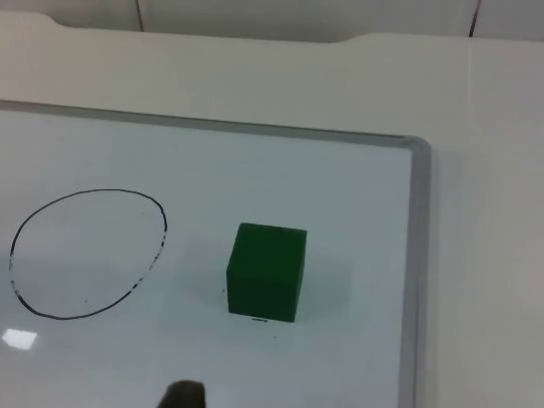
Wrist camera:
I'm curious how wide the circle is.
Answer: roughly 124 mm
